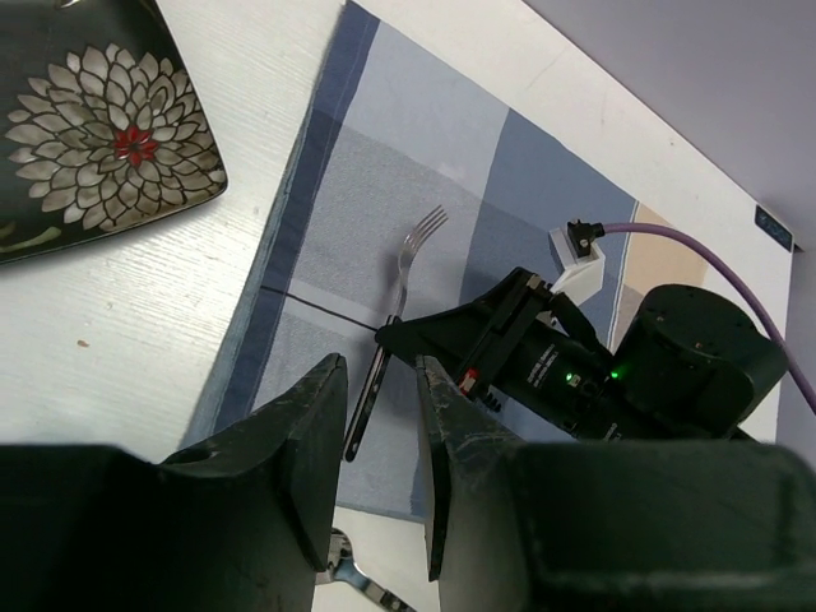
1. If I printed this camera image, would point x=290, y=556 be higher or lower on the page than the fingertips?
Lower
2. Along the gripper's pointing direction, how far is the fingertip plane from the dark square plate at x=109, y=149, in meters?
0.215 meters
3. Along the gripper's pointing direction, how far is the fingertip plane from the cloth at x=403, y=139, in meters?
0.325 meters
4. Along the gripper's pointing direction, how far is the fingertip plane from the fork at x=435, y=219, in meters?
0.275 meters
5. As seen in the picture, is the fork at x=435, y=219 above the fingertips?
Yes
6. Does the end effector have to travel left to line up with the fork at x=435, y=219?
No
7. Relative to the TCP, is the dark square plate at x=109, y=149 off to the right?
No
